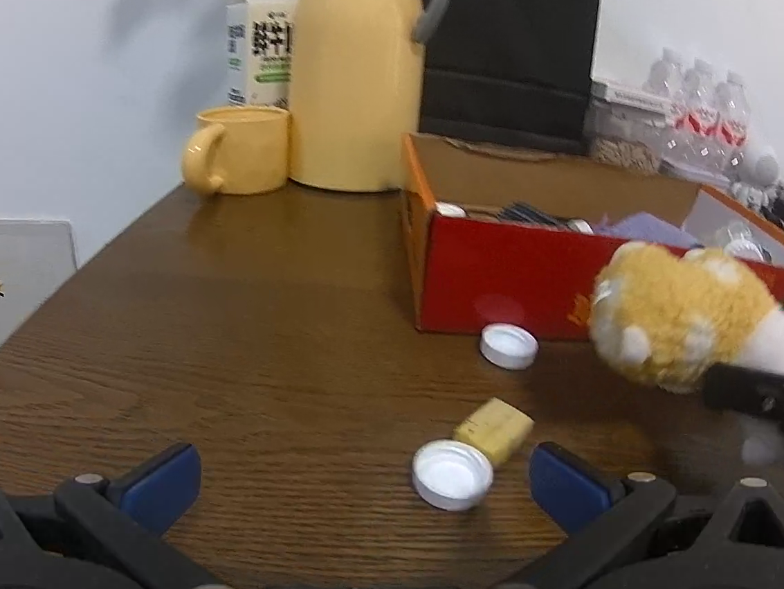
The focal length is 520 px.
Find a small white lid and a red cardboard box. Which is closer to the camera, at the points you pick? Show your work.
Small white lid: pixel (451, 474), depth ≈ 18.7 cm
Red cardboard box: pixel (478, 267), depth ≈ 26.7 cm
Depths: 18.7 < 26.7
Answer: small white lid
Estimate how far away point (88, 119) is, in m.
0.733
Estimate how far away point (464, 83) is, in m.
0.584
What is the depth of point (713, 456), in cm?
21.1
